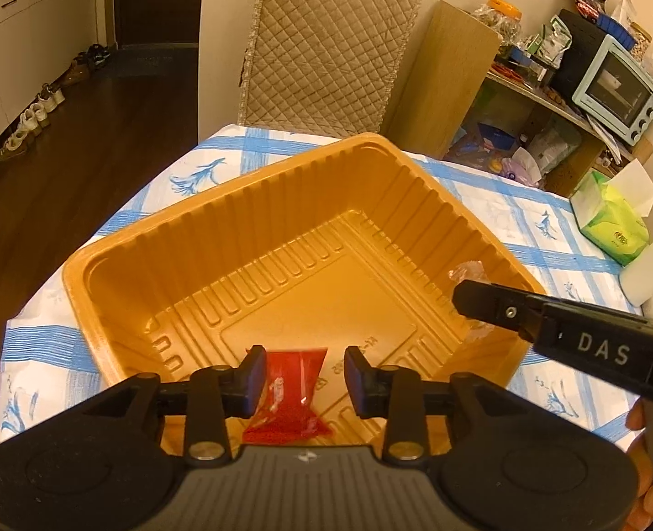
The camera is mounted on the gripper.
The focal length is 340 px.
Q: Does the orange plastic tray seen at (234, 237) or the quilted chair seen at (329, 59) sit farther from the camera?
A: My answer is the quilted chair.
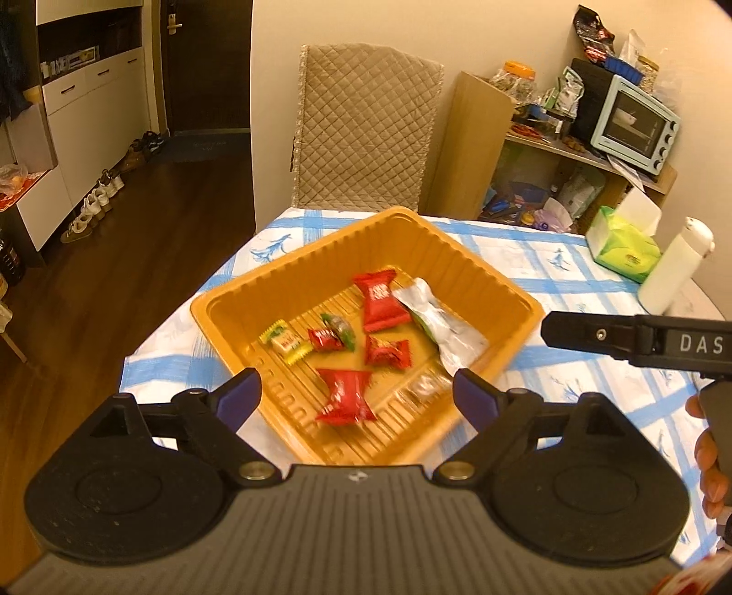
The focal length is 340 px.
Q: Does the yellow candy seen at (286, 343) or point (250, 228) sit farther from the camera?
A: My answer is point (250, 228).
